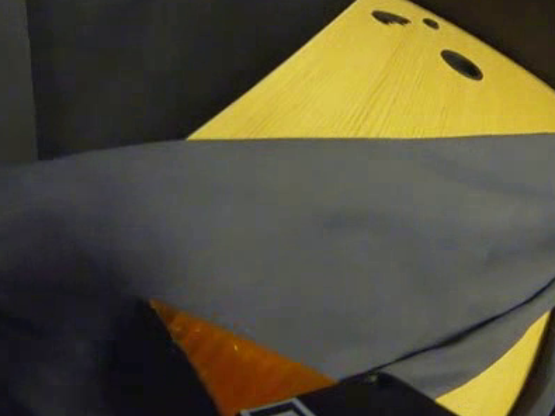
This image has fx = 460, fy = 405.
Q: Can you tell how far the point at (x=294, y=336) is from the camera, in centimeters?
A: 18.2
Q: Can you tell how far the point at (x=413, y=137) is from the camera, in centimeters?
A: 31.7
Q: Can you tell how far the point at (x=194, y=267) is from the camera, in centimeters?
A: 18.3
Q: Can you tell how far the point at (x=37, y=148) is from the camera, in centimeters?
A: 52.5
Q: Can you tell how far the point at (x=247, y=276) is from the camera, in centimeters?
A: 19.1
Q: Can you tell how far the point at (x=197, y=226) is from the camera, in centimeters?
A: 19.7
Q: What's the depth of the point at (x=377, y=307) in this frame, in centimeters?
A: 20.8
